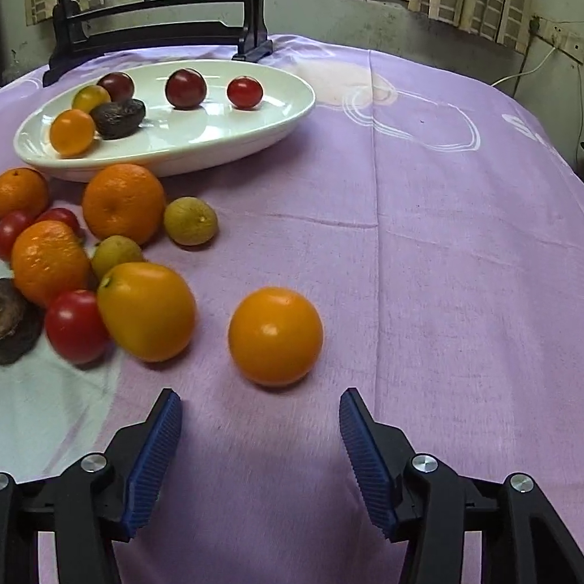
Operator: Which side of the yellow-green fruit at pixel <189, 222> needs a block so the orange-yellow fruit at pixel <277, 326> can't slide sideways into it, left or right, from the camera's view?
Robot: Right.
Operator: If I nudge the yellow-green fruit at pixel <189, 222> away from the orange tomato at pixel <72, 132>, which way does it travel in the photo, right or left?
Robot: Right.
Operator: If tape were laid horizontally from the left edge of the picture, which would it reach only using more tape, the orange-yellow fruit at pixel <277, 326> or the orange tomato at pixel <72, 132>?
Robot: The orange-yellow fruit.
